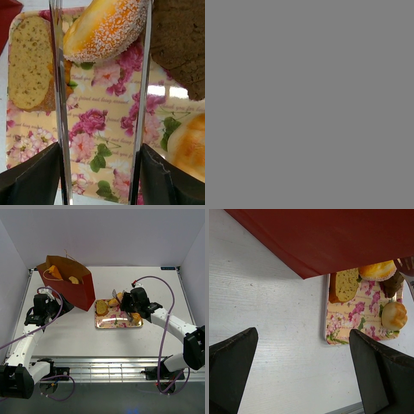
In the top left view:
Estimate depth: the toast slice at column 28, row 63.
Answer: 10.6 inches.
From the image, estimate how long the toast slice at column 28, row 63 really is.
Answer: 4.4 inches.
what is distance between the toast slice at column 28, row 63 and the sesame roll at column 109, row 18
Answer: 4.9 inches.
